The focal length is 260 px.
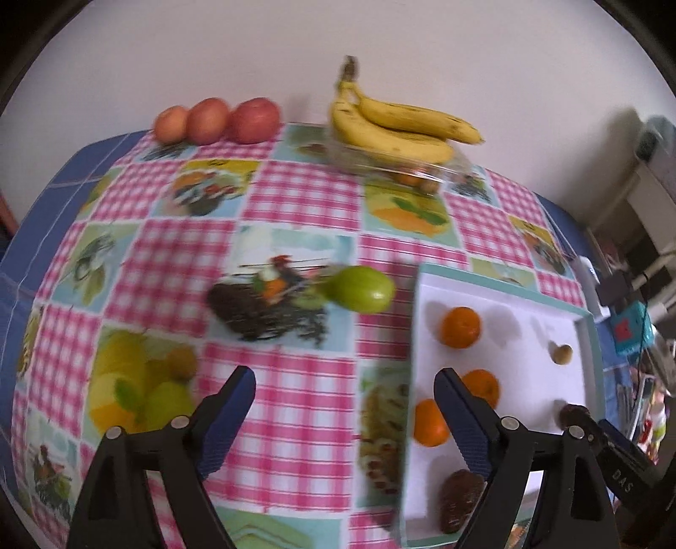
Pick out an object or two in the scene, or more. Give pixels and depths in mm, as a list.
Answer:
- green apple [364,288]: 192 mm

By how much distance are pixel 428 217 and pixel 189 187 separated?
0.29m

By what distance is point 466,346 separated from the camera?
196 mm

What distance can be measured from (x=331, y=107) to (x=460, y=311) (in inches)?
9.89

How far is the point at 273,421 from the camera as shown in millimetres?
166

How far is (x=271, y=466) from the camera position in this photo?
5.88 inches

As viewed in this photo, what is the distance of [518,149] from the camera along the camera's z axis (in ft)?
1.14

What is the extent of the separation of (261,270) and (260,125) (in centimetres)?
22.8

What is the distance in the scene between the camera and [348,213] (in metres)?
0.26

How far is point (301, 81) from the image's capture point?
300mm

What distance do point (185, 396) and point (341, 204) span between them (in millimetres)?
232

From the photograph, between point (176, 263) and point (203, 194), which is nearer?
point (176, 263)

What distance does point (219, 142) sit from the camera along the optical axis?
12.42 inches

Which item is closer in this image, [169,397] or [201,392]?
[169,397]

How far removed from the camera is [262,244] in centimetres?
23.1

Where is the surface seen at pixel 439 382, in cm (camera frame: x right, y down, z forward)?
(4.2, 3.7, 10.2)

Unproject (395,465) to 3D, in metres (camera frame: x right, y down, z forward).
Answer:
(0.040, 0.126, 0.162)

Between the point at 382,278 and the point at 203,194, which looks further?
the point at 203,194
